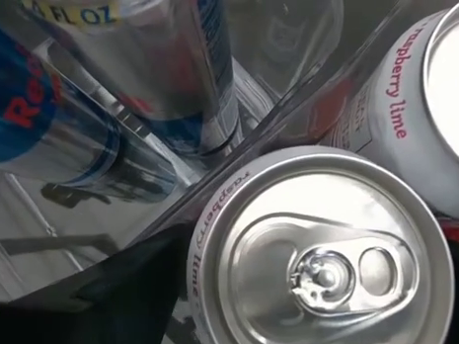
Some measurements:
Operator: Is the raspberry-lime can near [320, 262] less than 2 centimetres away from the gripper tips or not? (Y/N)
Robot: N
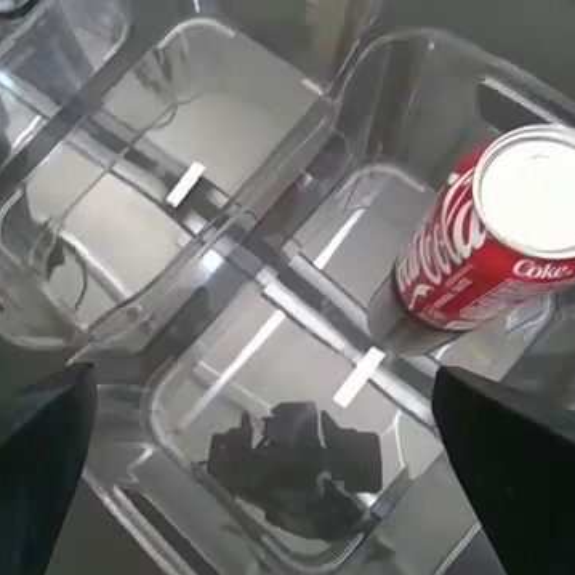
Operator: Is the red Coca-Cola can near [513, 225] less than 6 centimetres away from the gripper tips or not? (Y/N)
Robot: N
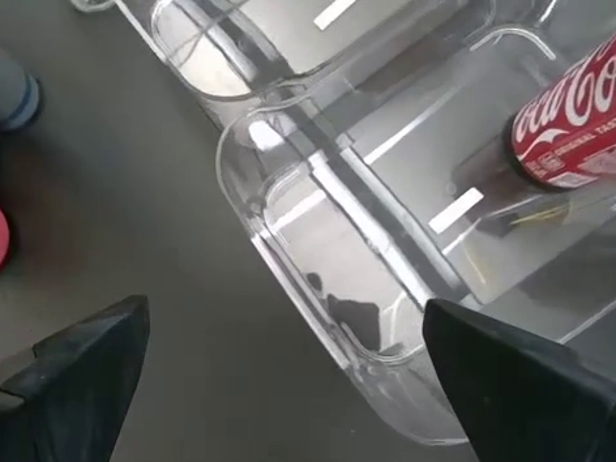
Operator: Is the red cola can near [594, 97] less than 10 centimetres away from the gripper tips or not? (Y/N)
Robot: N
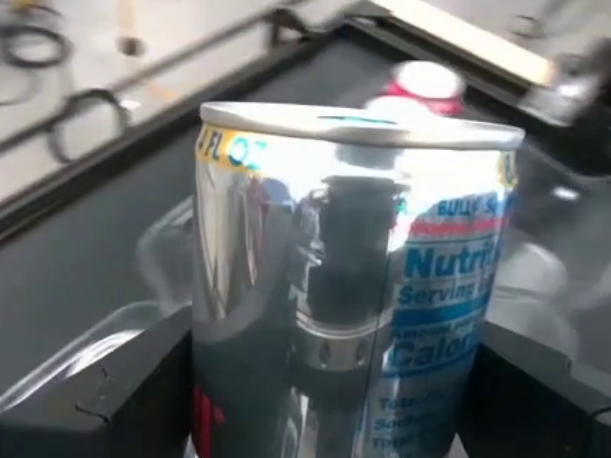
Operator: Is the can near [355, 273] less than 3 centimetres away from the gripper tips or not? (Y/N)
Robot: N
